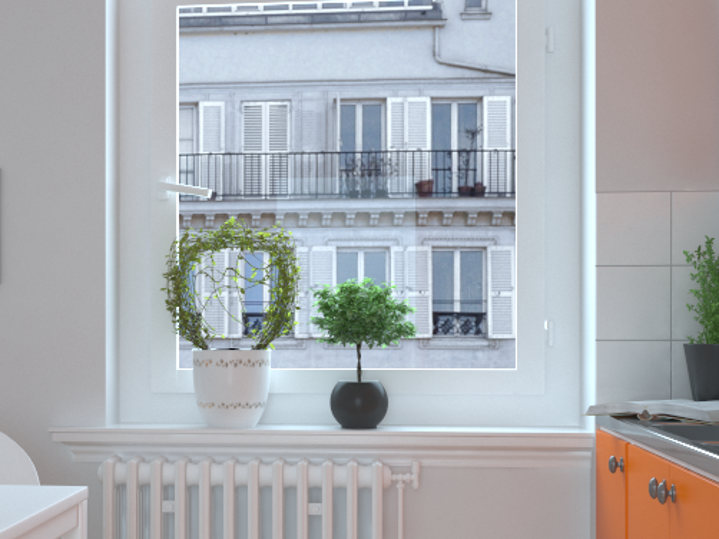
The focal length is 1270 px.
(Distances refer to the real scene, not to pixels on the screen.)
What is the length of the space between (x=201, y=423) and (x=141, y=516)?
0.34 m

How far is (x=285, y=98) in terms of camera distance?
141 inches

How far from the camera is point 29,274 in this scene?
3408 millimetres

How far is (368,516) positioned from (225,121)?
1.17 meters

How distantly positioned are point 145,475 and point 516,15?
160cm

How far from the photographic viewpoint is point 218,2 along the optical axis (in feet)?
11.8

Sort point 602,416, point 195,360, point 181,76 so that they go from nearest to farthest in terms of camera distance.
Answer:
point 602,416 < point 195,360 < point 181,76

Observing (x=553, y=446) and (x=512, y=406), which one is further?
(x=512, y=406)

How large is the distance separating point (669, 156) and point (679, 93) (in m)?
0.16

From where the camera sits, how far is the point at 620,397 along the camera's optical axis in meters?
3.27

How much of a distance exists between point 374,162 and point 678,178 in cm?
80

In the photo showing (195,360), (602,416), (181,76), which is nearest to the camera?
(602,416)

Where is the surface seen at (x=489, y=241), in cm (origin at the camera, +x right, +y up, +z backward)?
(35, 8, -356)

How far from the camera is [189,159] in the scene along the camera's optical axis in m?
3.58

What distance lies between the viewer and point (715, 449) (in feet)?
7.16

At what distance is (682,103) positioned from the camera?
331 cm

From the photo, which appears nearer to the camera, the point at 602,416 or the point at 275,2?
the point at 602,416

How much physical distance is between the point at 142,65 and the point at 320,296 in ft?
2.80

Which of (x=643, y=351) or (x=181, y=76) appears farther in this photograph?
(x=181, y=76)

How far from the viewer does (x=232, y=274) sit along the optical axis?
357cm

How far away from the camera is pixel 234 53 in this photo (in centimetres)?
360

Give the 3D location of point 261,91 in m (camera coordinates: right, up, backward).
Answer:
(-0.28, 0.50, -3.59)

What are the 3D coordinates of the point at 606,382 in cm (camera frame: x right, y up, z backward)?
(62, -29, -328)
